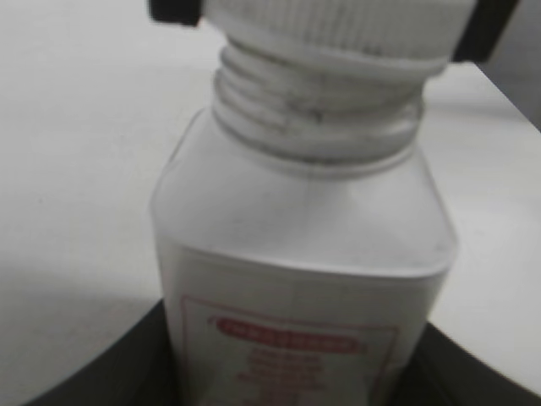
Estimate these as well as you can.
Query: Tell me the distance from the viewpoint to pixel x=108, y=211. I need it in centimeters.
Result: 21.3cm
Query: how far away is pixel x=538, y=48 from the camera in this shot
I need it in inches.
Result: 24.9in
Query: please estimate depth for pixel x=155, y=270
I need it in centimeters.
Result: 18.5cm
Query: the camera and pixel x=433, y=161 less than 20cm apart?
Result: no
